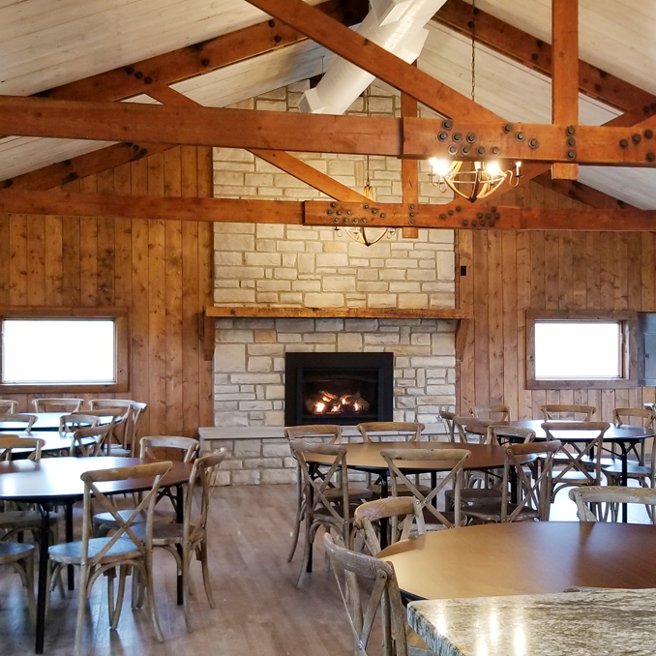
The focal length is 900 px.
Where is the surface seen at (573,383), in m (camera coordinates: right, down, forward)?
(2.97, 0.68, 10.81)

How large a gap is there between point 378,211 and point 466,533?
17.0 feet

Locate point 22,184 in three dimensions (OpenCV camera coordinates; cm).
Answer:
(-307, -144, 920)

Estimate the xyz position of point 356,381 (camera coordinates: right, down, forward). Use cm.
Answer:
(32, 61, 1010)

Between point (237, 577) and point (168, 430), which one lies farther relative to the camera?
point (168, 430)

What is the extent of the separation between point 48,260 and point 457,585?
7.96m

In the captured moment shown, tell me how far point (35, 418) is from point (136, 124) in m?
3.73

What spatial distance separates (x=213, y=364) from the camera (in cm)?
979

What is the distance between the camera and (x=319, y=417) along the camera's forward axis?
392 inches

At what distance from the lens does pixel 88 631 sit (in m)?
4.50

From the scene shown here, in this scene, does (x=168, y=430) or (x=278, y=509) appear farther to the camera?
(x=168, y=430)

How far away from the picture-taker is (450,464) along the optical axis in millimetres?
4894

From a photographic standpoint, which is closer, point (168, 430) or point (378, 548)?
point (378, 548)

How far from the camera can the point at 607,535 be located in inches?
131

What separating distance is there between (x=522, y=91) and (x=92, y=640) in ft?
23.2

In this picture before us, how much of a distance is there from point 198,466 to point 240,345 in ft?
16.9

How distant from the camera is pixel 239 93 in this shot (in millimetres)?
9625

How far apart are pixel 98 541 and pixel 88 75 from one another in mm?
3957

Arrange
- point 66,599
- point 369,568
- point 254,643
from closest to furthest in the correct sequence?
point 369,568 → point 254,643 → point 66,599

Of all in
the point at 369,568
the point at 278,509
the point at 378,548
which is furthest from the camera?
the point at 278,509

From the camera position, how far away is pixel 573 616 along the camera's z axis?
1340mm

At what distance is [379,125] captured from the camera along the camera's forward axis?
5.15 m

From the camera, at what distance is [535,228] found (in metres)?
8.05
